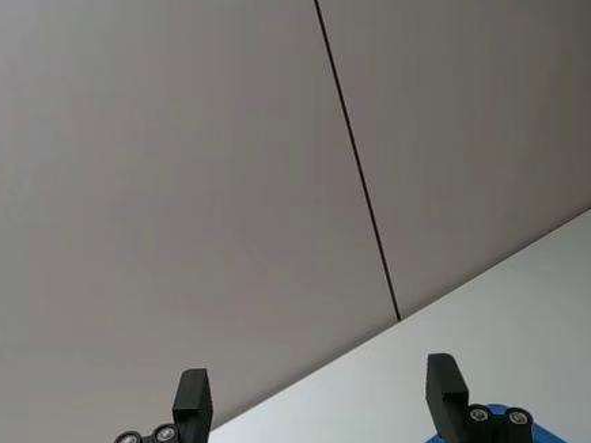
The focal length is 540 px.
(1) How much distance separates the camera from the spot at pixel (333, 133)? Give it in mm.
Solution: Around 540 millimetres.
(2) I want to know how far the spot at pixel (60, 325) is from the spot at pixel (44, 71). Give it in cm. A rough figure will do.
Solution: Best guess: 21 centimetres.
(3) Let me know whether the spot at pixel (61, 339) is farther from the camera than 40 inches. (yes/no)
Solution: no
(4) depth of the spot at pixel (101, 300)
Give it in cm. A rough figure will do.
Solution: Maybe 47 centimetres.
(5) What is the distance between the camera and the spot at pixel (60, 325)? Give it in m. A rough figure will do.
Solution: The camera is 0.46 metres from the spot at pixel (60, 325).
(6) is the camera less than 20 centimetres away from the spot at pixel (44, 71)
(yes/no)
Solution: no
